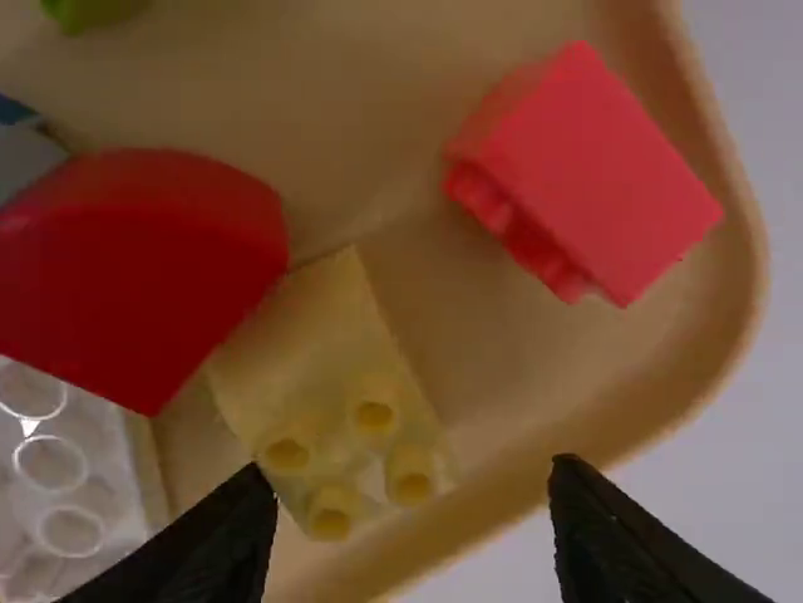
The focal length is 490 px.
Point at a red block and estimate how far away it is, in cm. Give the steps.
Pixel: (604, 176)
Endpoints: (506, 248), (649, 117)
Apparent size = sqrt((649 - 506)^2 + (248 - 117)^2) = 194 px
Actual size: about 2.8 cm
Depth = focal length * actual size / apparent size = 490 * 2.8 / 194 = 7.1 cm
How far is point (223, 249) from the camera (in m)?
0.062
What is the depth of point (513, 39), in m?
0.086
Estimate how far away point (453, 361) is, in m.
0.106
